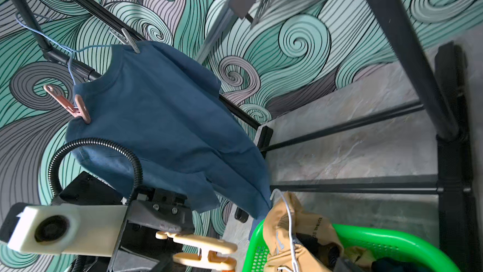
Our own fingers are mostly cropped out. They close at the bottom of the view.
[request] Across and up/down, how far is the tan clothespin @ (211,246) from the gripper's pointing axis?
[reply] Go 3.3 cm to the left and 3.8 cm down.
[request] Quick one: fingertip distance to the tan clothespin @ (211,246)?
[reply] My estimate: 6.8 cm.
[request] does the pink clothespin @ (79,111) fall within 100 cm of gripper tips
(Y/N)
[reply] Y
